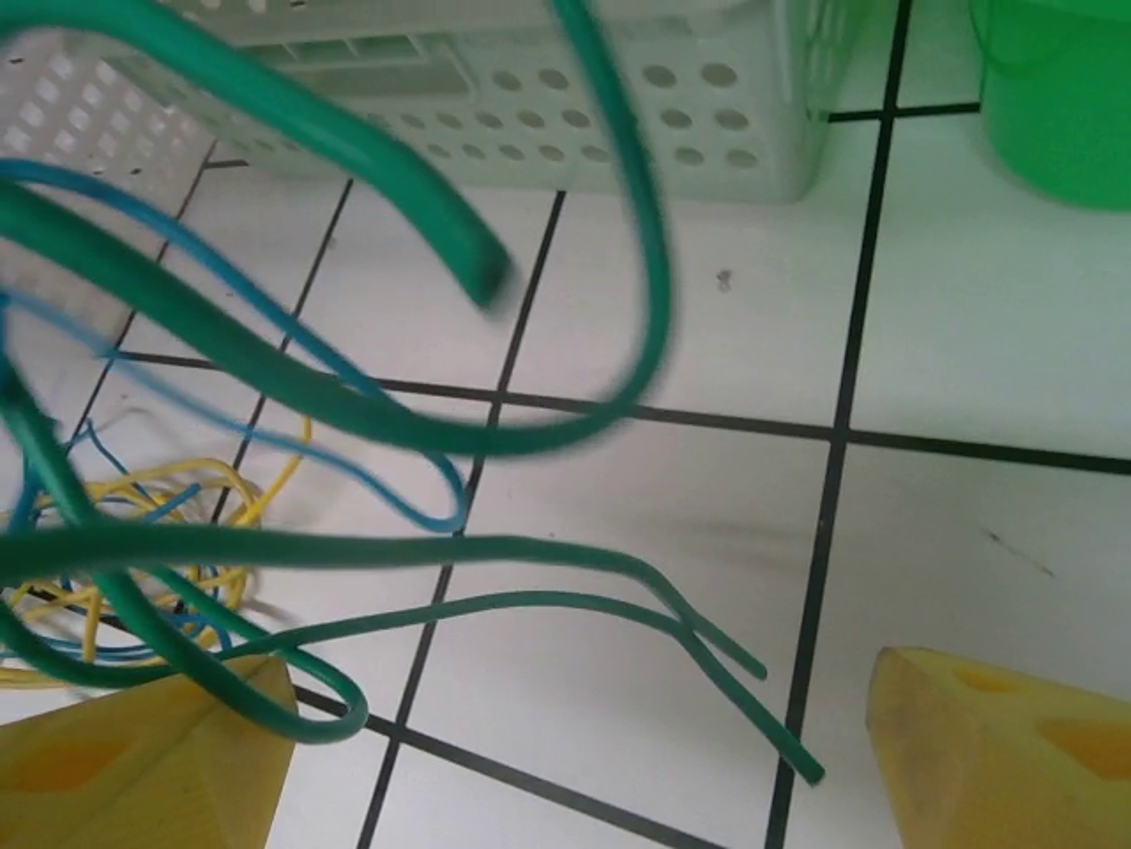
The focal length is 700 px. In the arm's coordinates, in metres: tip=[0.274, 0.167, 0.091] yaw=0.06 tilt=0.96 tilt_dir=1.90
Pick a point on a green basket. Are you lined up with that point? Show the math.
Green basket: at (1054, 53)
Spot straight below the gripper: (709, 718)
Error right in the image: about 0.092 m
Error up in the image: about 0.116 m
Image right, in the arm's axes = (cos(yaw), sin(yaw)) = (cos(0.06), sin(0.06)) = (0.998, 0.060)
Image up, in the arm's axes = (-sin(yaw), cos(yaw)) = (-0.060, 0.998)
Move = error right * image right + error up * image up = 0.092 * (0.998, 0.060) + 0.116 * (-0.060, 0.998) = (0.085, 0.121) m
Target = tip + move = (0.274, 0.167) + (0.085, 0.121) = (0.359, 0.288) m
Distance to move = sqrt(0.085^2 + 0.121^2) = 0.148 m
Lined up (within 0.02 m)? 0.148 >= 0.02, so no
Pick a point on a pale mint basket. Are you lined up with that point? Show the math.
Pale mint basket: at (472, 80)
Spot straight below the gripper: (709, 718)
Error right in the image: about -0.034 m
Error up in the image: about 0.158 m
Image right, in the arm's axes = (cos(yaw), sin(yaw)) = (cos(0.06), sin(0.06)) = (0.998, 0.060)
Image up, in the arm's axes = (-sin(yaw), cos(yaw)) = (-0.060, 0.998)
Move = error right * image right + error up * image up = -0.034 * (0.998, 0.060) + 0.158 * (-0.060, 0.998) = (-0.043, 0.156) m
Target = tip + move = (0.274, 0.167) + (-0.043, 0.156) = (0.231, 0.323) m
Distance to move = sqrt((-0.043)^2 + 0.156^2) = 0.162 m
Lined up (within 0.02 m)? 0.162 >= 0.02, so no
